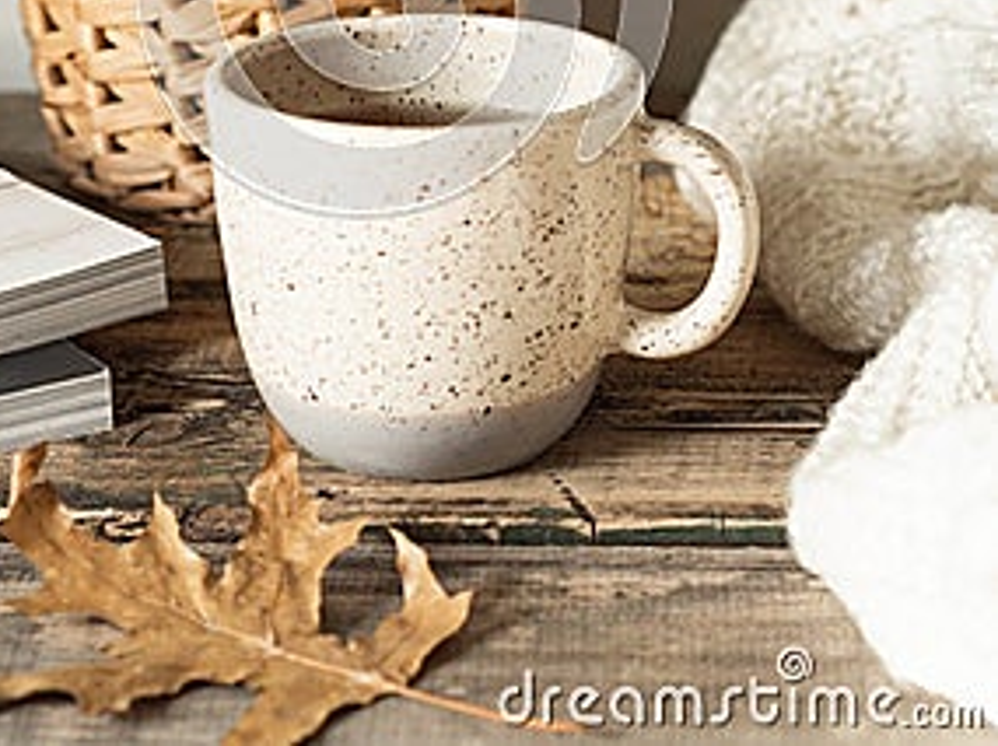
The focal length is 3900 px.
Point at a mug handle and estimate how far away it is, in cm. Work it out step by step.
Pixel: (726, 253)
Edges: (691, 351), (709, 134)
Span in the image = √((709 - 691)² + (351 - 134)²) = 218 px
True span ≈ 4.9 cm
Distance = focal length · true span / span in the image = 3900 · 4.9 / 218 = 87.7 cm
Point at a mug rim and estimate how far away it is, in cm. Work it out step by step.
Pixel: (572, 36)
Edges: (211, 68), (642, 75)
Span in the image = √((642 - 211)² + (75 - 68)²) = 431 px
True span ≈ 9.5 cm
Distance = focal length · true span / span in the image = 3900 · 9.5 / 431 = 86.0 cm
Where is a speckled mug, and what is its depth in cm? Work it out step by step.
Pixel: (446, 232)
Edges: (222, 211), (754, 267)
Span in the image = √((754 - 222)² + (267 - 211)²) = 535 px
True span ≈ 11.7 cm
Distance = focal length · true span / span in the image = 3900 · 11.7 / 535 = 85.3 cm
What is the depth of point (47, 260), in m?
0.900
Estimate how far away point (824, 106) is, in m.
0.964
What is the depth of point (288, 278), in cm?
85.3
